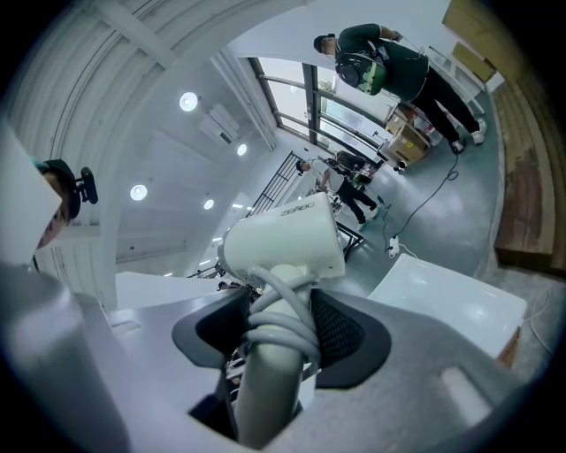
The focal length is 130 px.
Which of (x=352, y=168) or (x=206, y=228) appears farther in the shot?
(x=206, y=228)

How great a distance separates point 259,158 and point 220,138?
3.011 m

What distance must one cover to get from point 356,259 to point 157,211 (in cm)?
645.9

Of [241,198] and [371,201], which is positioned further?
[241,198]

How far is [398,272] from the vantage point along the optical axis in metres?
0.332

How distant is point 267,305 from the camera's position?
92 millimetres

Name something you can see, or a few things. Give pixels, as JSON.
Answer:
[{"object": "hair dryer", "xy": [284, 238]}]

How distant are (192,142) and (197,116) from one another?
3.033 ft

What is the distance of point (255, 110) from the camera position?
3953mm

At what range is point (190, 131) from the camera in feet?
10.896

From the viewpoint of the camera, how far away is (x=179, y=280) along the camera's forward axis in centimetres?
326.2

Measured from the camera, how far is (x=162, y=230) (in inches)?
187.92

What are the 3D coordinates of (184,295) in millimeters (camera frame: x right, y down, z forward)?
(-2677, 1991, 2967)

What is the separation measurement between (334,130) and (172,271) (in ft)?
34.873

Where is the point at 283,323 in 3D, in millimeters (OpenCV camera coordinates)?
(2, 67, 77)

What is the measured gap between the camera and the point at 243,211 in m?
7.019

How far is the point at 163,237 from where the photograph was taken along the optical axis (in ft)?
16.403

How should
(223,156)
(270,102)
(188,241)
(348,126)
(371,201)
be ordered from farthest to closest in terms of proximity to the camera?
(188,241), (223,156), (270,102), (348,126), (371,201)
